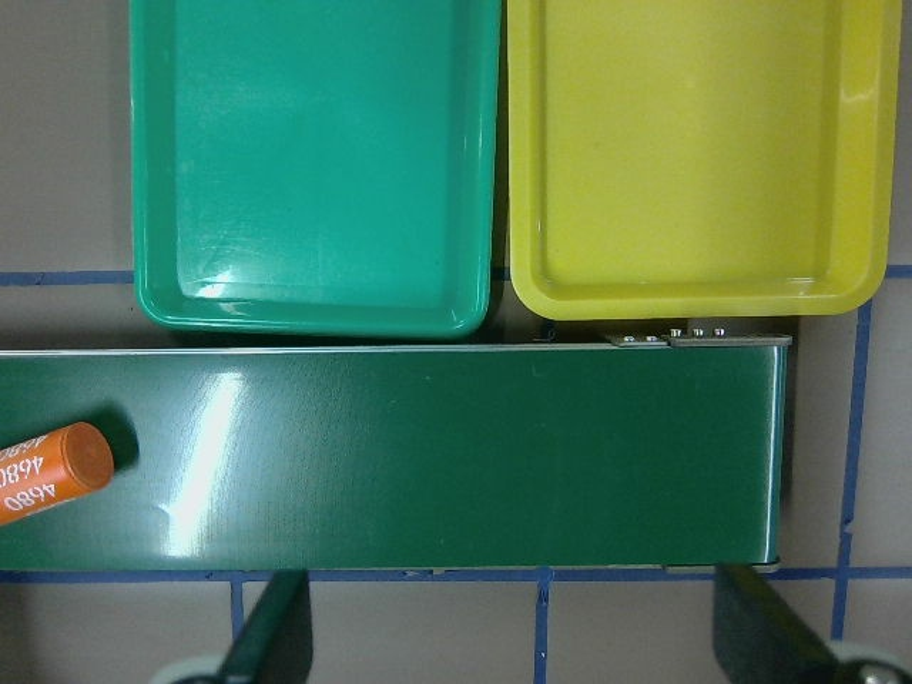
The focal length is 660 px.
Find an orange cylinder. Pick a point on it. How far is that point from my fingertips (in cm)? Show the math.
Where the fingertips would meet: at (507, 580), depth ≈ 16.0 cm
Orange cylinder: at (59, 466), depth ≈ 41.4 cm
Ahead = object depth − fingertip depth = 41.4 − 16.0 = 25.4 cm
Right of the fingertips ≈ -26.2 cm
Down from the fingertips ≈ 2.0 cm
Distance = √(ahead² + right² + down²) = √(25.4² + (-26.2)² + 2.0²) = 36.5 cm
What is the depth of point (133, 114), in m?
0.46
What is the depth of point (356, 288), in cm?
49.3
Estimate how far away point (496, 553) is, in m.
0.45
